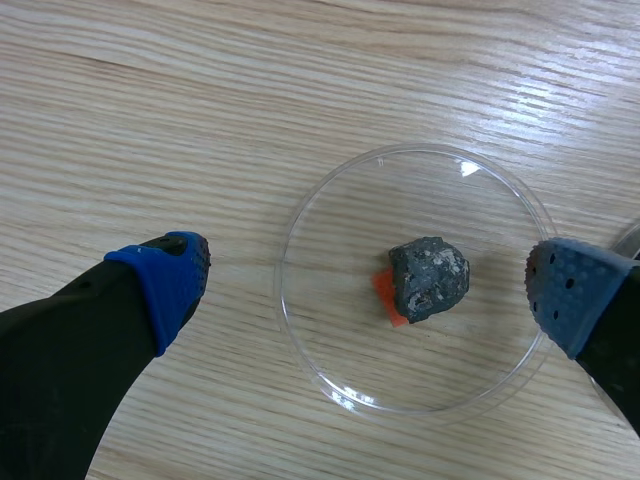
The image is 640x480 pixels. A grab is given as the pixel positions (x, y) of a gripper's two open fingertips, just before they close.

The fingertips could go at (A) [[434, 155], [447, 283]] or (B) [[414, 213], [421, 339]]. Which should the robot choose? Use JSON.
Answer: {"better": "B", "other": "finger_hits_object"}

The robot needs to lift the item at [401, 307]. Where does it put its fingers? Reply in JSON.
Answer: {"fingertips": [[377, 335], [476, 221]]}

